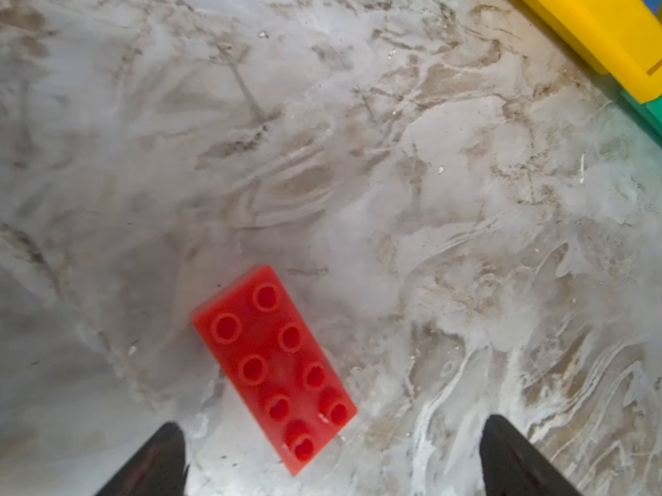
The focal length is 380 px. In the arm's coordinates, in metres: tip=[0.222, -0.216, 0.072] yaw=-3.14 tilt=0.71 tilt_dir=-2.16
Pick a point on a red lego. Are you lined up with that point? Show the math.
Red lego: pixel (249, 323)
Where the gripper would land if it went straight down: (280, 389)
Error right in the picture ≈ -0.011 m
Error up in the picture ≈ 0.022 m
Picture right, in the arm's axes = (cos(yaw), sin(yaw)) = (cos(-3.14), sin(-3.14)) = (-1.000, -0.002)
Picture up, in the arm's axes = (-sin(yaw), cos(yaw)) = (0.002, -1.000)
Move = error right · picture right + error up · picture up = -0.011 · (-1.000, -0.002) + 0.022 · (0.002, -1.000) = (0.011, -0.022) m
New position = tip + move = (0.222, -0.216) + (0.011, -0.022) = (0.233, -0.238) m
Length of the move = √(0.011² + (-0.022)²) = 0.025 m
Lined up (within 0.02 m)? 0.025 ≥ 0.02, so no
